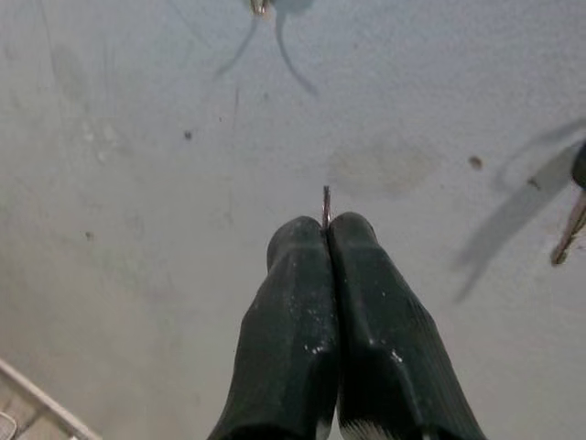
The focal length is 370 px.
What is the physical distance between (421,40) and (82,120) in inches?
14.24

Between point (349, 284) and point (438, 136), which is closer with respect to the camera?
point (349, 284)

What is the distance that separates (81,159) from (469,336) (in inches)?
17.36

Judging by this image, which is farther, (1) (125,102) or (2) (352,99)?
(1) (125,102)

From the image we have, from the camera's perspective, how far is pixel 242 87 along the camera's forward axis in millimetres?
292

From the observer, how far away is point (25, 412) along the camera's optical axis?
0.92 meters

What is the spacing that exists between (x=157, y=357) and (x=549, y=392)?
0.46 meters

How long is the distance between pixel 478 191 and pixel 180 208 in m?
0.27

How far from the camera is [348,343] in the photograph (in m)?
0.06

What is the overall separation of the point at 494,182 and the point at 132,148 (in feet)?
1.09

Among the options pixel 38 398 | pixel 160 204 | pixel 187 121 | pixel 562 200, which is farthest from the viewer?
pixel 38 398

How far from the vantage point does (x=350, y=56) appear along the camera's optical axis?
9.57 inches

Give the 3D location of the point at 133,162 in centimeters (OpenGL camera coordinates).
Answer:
(-16.7, 5.0, -39.2)

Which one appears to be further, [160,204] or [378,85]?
[160,204]

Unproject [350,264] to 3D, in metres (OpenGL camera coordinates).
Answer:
(0.011, -0.011, -0.073)

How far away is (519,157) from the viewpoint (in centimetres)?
21.6

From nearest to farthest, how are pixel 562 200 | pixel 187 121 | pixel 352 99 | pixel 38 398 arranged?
pixel 562 200 < pixel 352 99 < pixel 187 121 < pixel 38 398

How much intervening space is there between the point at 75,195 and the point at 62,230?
0.09m

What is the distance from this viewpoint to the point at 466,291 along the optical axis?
261 millimetres

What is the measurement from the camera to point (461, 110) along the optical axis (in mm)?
222

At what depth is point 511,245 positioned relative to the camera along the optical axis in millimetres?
235

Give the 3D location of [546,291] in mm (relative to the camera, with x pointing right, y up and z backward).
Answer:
(162, -52, -235)

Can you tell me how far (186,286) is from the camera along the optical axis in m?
0.42
